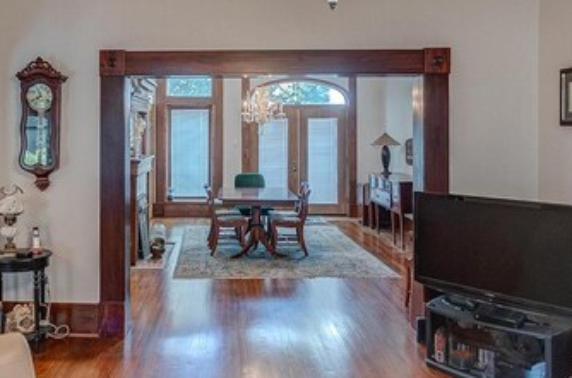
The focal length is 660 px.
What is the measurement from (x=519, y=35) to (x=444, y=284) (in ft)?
6.50

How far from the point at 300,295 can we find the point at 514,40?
307 cm

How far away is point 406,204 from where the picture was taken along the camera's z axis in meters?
9.72

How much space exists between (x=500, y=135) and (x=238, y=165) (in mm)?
9141

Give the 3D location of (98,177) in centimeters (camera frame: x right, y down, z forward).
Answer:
(-144, -9, 497)

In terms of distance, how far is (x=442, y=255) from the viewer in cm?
452

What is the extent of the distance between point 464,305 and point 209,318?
2219mm

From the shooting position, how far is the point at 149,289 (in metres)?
6.75

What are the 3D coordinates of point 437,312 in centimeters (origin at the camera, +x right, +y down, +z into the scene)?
(99, 81, 438)

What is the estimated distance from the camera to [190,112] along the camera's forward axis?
13823 millimetres

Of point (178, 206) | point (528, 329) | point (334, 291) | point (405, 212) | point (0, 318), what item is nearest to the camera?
point (528, 329)

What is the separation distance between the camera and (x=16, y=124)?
16.1 ft

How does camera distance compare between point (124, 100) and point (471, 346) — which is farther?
point (124, 100)

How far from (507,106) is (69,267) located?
3.53 m

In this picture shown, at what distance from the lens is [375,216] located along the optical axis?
465 inches

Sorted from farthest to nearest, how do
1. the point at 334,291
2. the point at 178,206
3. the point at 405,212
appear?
the point at 178,206 → the point at 405,212 → the point at 334,291

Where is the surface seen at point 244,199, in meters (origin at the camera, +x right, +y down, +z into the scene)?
(-0.58, 0.15, 8.95)

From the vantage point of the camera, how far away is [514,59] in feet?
16.8

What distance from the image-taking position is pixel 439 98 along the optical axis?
16.6ft

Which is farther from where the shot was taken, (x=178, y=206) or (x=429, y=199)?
(x=178, y=206)

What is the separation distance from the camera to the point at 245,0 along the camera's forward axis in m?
5.01

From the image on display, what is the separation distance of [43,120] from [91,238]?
96cm
